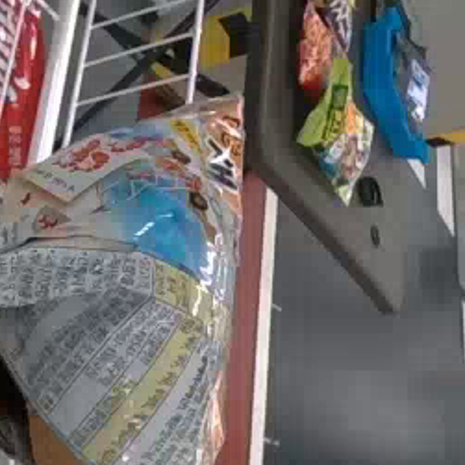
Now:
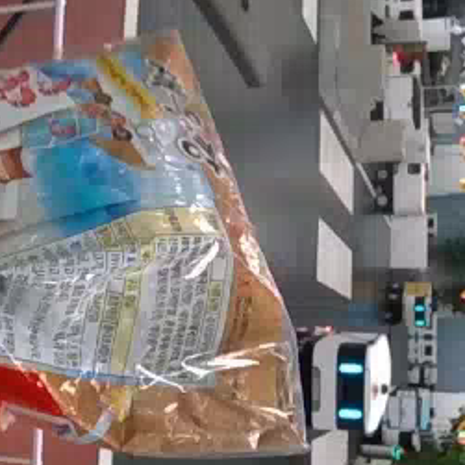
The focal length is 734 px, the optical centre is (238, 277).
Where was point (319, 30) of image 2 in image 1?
[456, 223]
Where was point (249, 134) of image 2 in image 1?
[389, 331]
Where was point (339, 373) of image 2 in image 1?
out of view
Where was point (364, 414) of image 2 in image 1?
out of view
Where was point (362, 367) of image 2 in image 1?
out of view
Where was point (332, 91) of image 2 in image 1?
out of view
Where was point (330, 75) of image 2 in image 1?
out of view
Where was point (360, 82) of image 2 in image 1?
out of view
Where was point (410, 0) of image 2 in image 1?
out of view
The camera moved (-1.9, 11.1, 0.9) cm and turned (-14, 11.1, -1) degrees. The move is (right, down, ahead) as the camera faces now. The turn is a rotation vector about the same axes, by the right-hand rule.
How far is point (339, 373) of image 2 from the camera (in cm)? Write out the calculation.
Same point in image 1: out of view, so can't triangulate
Depth by eye ~ 419.1 cm
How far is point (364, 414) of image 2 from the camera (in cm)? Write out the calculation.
Same point in image 1: out of view, so can't triangulate
Depth by eye ~ 416.3 cm
